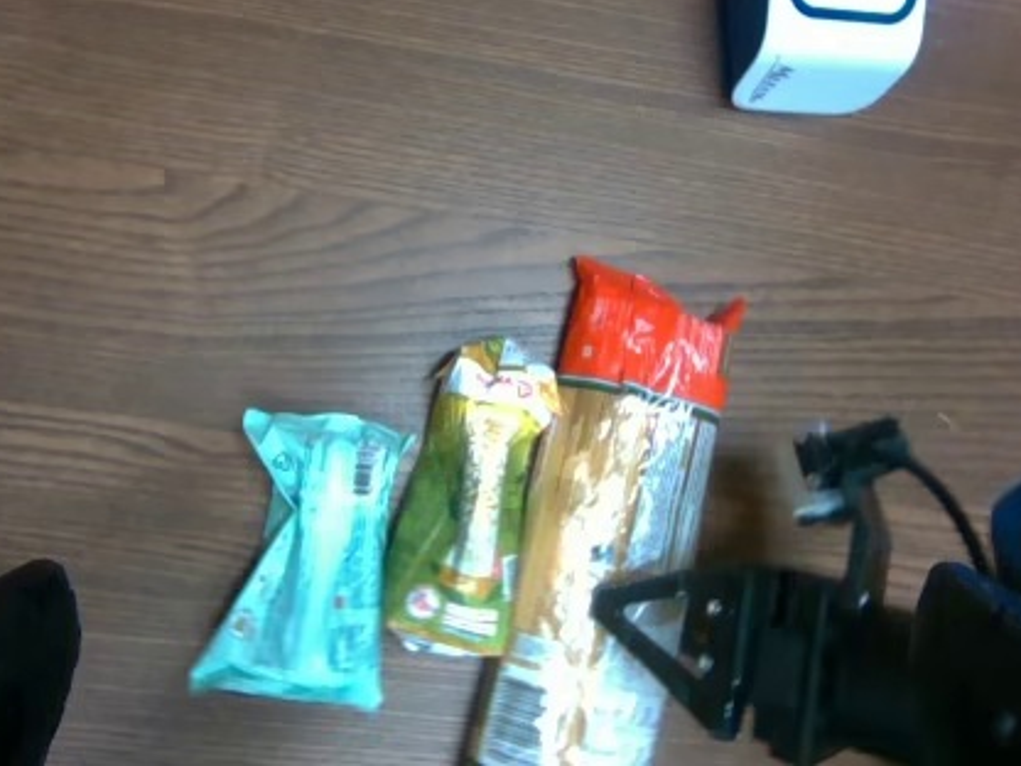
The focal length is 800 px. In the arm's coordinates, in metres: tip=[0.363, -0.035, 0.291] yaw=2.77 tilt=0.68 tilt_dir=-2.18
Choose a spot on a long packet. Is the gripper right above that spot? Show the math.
Long packet: at (568, 700)
Going straight down, the gripper lands at: (367, 522)
Gap right in the picture ≈ 0.090 m
Gap up in the picture ≈ -0.077 m
Picture right, in the arm's axes = (cos(yaw), sin(yaw)) = (cos(2.77), sin(2.77)) = (-0.932, 0.363)
Picture up, in the arm's axes = (-sin(yaw), cos(yaw)) = (-0.363, -0.932)
Move = gap right · picture right + gap up · picture up = 0.090 · (-0.932, 0.363) + (-0.077) · (-0.363, -0.932) = (-0.056, 0.104) m
New position = tip + move = (0.363, -0.035) + (-0.056, 0.104) = (0.307, 0.069) m
Distance to move = √((-0.056)² + 0.104²) = 0.118 m
Lined up (within 0.02 m)? 0.118 ≥ 0.02, so no
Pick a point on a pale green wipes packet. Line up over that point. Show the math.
Pale green wipes packet: at (295, 644)
Going straight down, the gripper lands at: (367, 522)
Gap right in the picture ≈ -0.028 m
Gap up in the picture ≈ -0.051 m
Picture right, in the arm's axes = (cos(yaw), sin(yaw)) = (cos(2.77), sin(2.77)) = (-0.932, 0.363)
Picture up, in the arm's axes = (-sin(yaw), cos(yaw)) = (-0.363, -0.932)
Move = gap right · picture right + gap up · picture up = -0.028 · (-0.932, 0.363) + (-0.051) · (-0.363, -0.932) = (0.045, 0.037) m
New position = tip + move = (0.363, -0.035) + (0.045, 0.037) = (0.408, 0.002) m
Distance to move = √(0.045² + 0.037²) = 0.058 m
Lined up before moving (within 0.02 m)? 0.058 ≥ 0.02, so no
